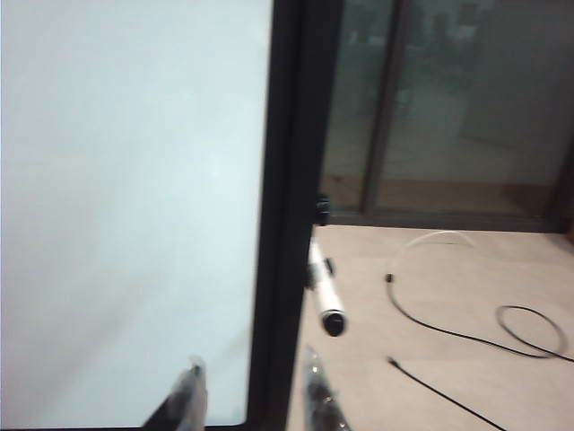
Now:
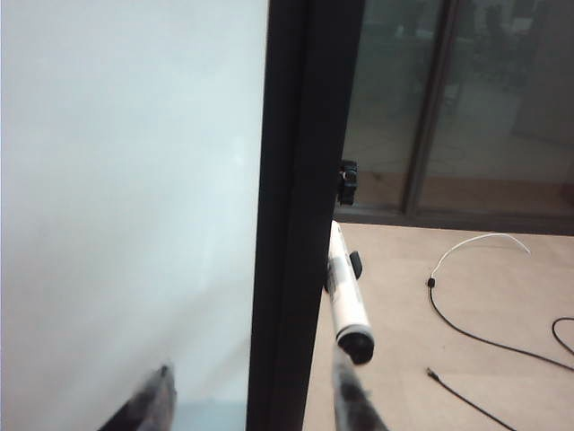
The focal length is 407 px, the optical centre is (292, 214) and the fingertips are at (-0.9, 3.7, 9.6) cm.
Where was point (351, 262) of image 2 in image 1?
[327, 266]
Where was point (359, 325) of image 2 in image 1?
[336, 310]
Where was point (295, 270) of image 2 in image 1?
[285, 274]
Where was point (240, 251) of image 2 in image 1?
[243, 261]
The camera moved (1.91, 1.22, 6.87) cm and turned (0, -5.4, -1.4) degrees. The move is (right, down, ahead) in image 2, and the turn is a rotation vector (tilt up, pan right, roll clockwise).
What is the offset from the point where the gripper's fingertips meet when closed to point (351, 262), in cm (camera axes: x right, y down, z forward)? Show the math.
Same point in image 1: (327, 266)
Lens distortion: small, but the point shifts too little to triangulate reliably
Estimated depth ≈ 22.1 cm
Right of the camera = (x − centre x) × depth ÷ focal length = (351 − 292) × 22.1 ÷ 407 = 3.2 cm
Down from the camera = (y − centre y) × depth ÷ focal length = (262 − 214) × 22.1 ÷ 407 = 2.6 cm
Offset = (right, down, depth) − fingertips = (3.2, 2.6, 22.1) − (-0.9, 3.7, 9.6) = (4.1, -1.1, 12.5) cm
Between the fingers? no
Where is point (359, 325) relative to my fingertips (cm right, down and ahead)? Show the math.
Same point in image 1: (336, 310)
Lens distortion: small
With the camera's turn undone = (336, 310) rotated by (0, 5.4, 1.4) degrees = (373, 313)
Disparity in x = 373 − 359 = 14 px
Pixels from centre = 373 − 292 = 81 px
Depth = (focal length × move right − pixels from centre × move ahead) ÷ disparity = (407 × 1.91 − 81 × 6.87) ÷ 14 = (777.37 − 556.47) ÷ 14 = 220.9 ÷ 14 = 15.8 cm
Right of the camera = (x − centre x) × depth ÷ focal length = (359 − 292) × 15.8 ÷ 407 = 2.6 cm
Down from the camera = (y − centre y) × depth ÷ focal length = (325 − 214) × 15.8 ÷ 407 = 4.3 cm
Offset = (right, down, depth) − fingertips = (2.6, 4.3, 15.8) − (-0.9, 3.7, 9.6) = (3.5, 0.6, 6.2) cm
Between the fingers? no
